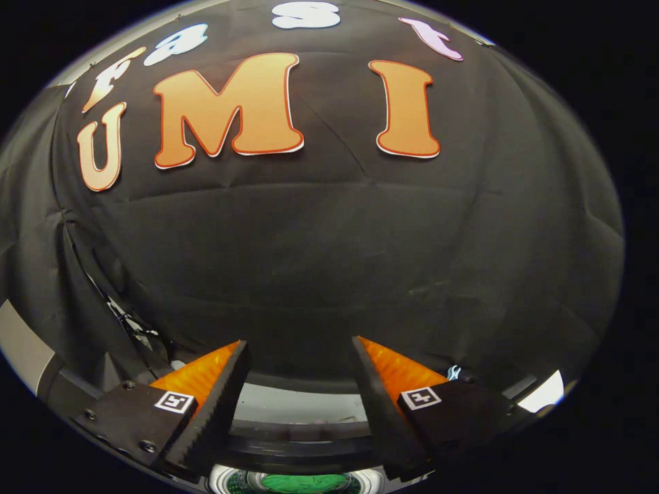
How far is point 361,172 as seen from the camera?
460 mm

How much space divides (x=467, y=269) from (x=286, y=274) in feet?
1.760

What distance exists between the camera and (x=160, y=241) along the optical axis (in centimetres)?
52.0

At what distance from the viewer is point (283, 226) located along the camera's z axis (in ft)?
1.669

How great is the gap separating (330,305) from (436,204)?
1.383 ft

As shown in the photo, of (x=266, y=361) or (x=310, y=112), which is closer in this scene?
(x=310, y=112)

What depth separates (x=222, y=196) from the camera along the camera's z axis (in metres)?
0.466

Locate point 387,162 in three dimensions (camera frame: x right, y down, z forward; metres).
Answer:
(0.132, -0.211, 0.453)

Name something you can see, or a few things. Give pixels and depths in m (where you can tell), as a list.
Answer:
- dark cable (129,326)
- washing machine (301,406): 0.705 m
- black cloth wall (301,239): 0.526 m

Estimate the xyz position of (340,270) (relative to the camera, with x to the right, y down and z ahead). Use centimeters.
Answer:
(2.8, 6.8, 56.8)

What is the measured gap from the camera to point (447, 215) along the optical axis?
0.514m

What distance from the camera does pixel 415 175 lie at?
1.537 ft

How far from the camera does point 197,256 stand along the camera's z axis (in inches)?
21.44

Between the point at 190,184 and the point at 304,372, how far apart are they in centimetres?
88.8

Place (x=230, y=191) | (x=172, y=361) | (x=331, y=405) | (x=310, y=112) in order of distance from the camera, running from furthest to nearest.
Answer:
1. (x=172, y=361)
2. (x=331, y=405)
3. (x=230, y=191)
4. (x=310, y=112)

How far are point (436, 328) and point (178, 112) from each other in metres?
1.094

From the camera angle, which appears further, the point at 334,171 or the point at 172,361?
the point at 172,361

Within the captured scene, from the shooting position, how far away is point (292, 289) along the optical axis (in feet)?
1.945
